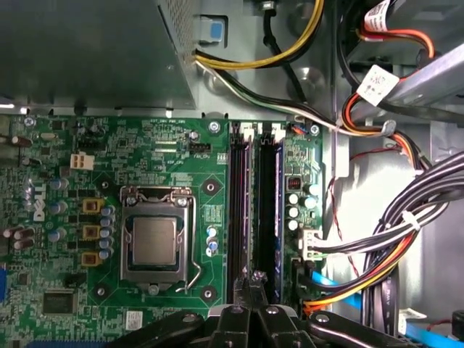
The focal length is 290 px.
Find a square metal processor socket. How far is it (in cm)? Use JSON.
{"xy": [153, 241], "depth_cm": 19.7}
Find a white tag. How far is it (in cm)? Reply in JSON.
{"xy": [378, 83], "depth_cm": 13.5}
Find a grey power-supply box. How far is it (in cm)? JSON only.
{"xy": [86, 50], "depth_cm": 12.5}
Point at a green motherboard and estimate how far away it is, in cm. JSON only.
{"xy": [146, 145], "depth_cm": 20.6}
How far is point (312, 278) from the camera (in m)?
0.18
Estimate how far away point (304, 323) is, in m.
0.10
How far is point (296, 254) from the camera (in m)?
0.20
